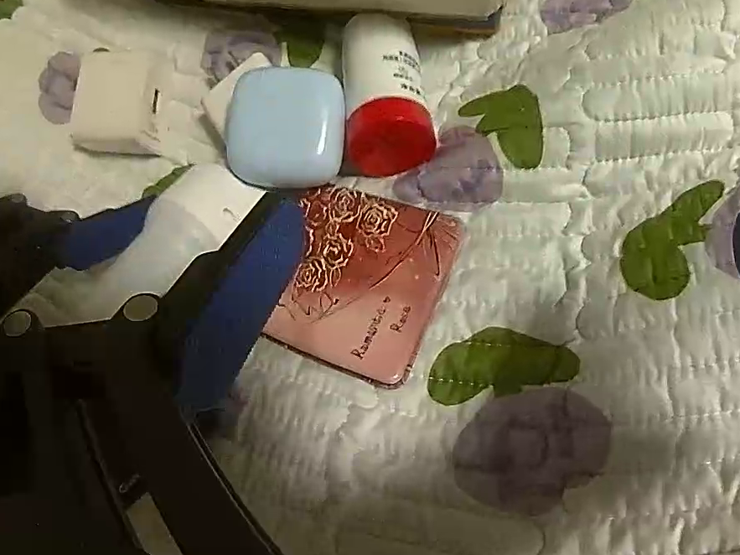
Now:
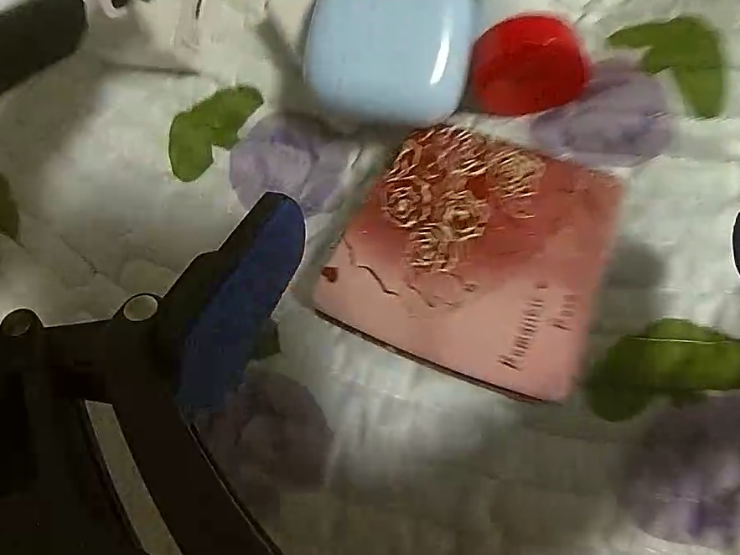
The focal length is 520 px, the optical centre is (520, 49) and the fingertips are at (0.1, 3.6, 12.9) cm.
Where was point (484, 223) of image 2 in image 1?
[349, 256]
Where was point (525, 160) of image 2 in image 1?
[383, 209]
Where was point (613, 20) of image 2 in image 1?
[470, 92]
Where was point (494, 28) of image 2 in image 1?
[358, 111]
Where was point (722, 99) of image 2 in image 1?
[542, 151]
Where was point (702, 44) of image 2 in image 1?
[527, 107]
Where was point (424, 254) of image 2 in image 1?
[307, 279]
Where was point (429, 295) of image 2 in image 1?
[306, 306]
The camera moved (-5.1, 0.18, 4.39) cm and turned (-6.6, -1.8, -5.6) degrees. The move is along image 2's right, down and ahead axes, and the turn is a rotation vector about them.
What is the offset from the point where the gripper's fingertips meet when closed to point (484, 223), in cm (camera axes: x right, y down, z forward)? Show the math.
In image 1: (349, 256)
Lens distortion: too large to triangulate
Depth by eye: about 13.0 cm
Right of the camera: about -0.9 cm
Down from the camera: about 4.5 cm
From the fingertips = (right, down, depth) - fingertips = (-0.9, 4.5, 13.0) - (0.1, 3.6, 12.9) = (-1.0, 0.9, 0.1) cm
Between the fingers? yes
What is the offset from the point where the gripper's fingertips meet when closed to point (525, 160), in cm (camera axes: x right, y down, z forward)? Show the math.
In image 1: (383, 209)
Lens distortion: too large to triangulate
Depth by eye: about 14.7 cm
Right of the camera = (x - centre x) * depth / focal length = (525 - 520) * 14.7 / 520 = 0.1 cm
Down from the camera = (y - centre y) * depth / focal length = (160 - 49) * 14.7 / 520 = 3.1 cm
From the fingertips = (right, down, depth) - fingertips = (0.1, 3.1, 14.7) - (0.1, 3.6, 12.9) = (0.0, -0.5, 1.8) cm
Between the fingers? no
